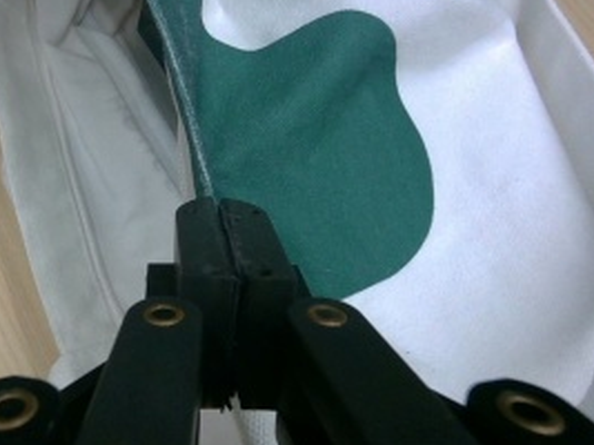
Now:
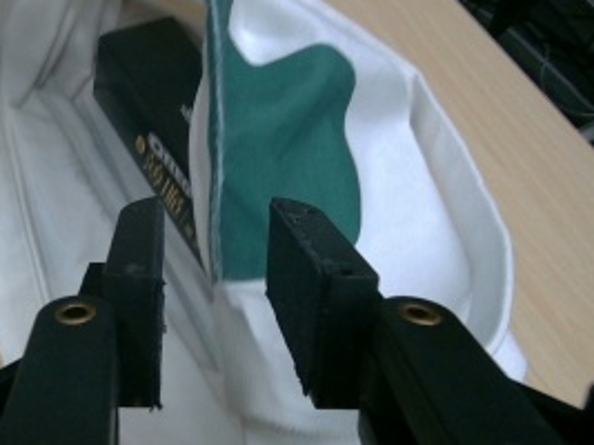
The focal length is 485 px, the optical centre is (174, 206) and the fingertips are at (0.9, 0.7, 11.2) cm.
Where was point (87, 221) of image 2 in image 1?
[138, 172]
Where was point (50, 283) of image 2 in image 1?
[99, 244]
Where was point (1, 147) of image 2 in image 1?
[39, 91]
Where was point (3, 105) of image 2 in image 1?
[40, 43]
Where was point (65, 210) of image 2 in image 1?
[113, 160]
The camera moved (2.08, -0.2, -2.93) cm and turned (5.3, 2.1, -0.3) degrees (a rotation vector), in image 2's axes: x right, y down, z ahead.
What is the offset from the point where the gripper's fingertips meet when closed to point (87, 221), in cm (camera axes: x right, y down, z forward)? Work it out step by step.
In image 1: (138, 172)
Lens distortion: small
Corrected for the turn = (138, 172) rotated by (-5.3, -2.1, 0.3) degrees = (120, 217)
Parallax in x = 120 − 87 = 33 px
Pixels from centre = 120 − 174 = -54 px
Depth = (focal length × move right − pixels from centre × move ahead) / parallax = (485 × 2.08 − (-54) × (-2.93)) / 33 = (1008.8 − 158.22) / 33 = 850.58 / 33 = 25.8 cm
Right of the camera = (x − centre x) × depth / focal length = (87 − 174) × 25.8 / 485 = -4.6 cm
Down from the camera = (y − centre y) × depth / focal length = (221 − 206) × 25.8 / 485 = 0.8 cm
Offset = (right, down, depth) − fingertips = (-4.6, 0.8, 25.8) − (0.9, 0.7, 11.2) = (-5.5, 0.1, 14.6) cm
Is that point where the fingertips would close? no
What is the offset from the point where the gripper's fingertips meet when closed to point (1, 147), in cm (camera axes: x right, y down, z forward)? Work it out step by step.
In image 1: (39, 91)
Lens distortion: small
Corrected for the turn = (39, 91) rotated by (-5.3, -2.1, 0.3) degrees = (23, 136)
Parallax in x = 23 − 1 = 22 px
Pixels from centre = 23 − 174 = -151 px
Depth = (focal length × move right − pixels from centre × move ahead) / parallax = (485 × 2.08 − (-151) × (-2.93)) / 22 = (1008.8 − 442.43) / 22 = 566.37 / 22 = 25.7 cm
Right of the camera = (x − centre x) × depth / focal length = (1 − 174) × 25.7 / 485 = -9.2 cm
Down from the camera = (y − centre y) × depth / focal length = (147 − 206) × 25.7 / 485 = -3.1 cm
Offset = (right, down, depth) − fingertips = (-9.2, -3.1, 25.7) − (0.9, 0.7, 11.2) = (-10.1, -3.8, 14.5) cm
Is that point where the fingertips would close? no
